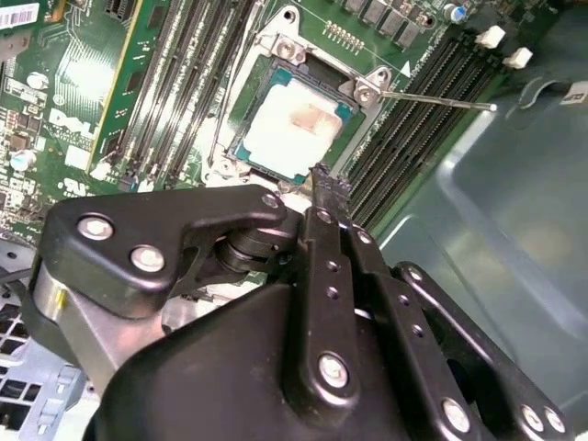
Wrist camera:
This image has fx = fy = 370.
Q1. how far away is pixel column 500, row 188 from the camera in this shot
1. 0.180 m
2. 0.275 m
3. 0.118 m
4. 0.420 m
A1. 1.

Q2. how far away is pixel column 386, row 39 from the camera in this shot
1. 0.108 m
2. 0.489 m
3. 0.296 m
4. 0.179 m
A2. 4.

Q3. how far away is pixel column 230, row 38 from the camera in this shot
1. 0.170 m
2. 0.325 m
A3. 1.

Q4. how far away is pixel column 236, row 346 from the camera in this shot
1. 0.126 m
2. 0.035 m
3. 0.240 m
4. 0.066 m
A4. 4.

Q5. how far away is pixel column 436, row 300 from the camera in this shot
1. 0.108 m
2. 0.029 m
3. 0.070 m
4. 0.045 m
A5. 1.

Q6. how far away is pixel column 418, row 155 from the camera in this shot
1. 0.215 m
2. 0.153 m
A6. 1.

